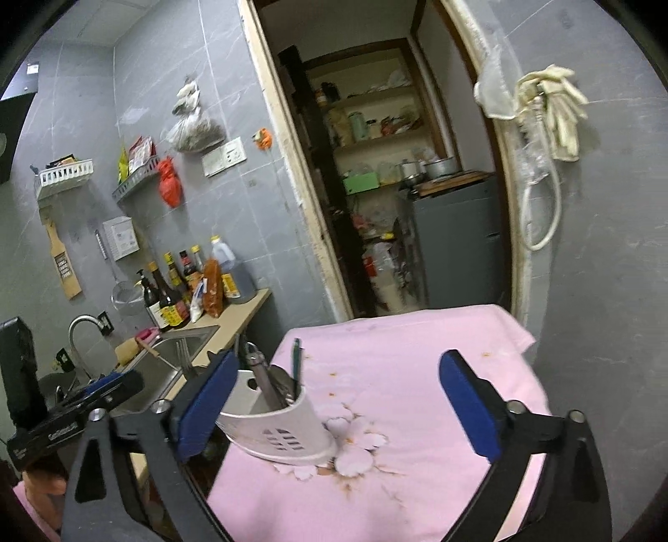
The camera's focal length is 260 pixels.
- Distance of the caddy at <279, 429> from the lens?
- 245 mm
- Distance of the point at <525, 366> from the lens?
- 303 mm
- Distance of the point at <388, 73> from the lens?
- 1510 mm
- Distance of the point at <395, 431> from the lens?
- 297 mm
- Distance of the point at <150, 284> from the lens?
- 797 mm
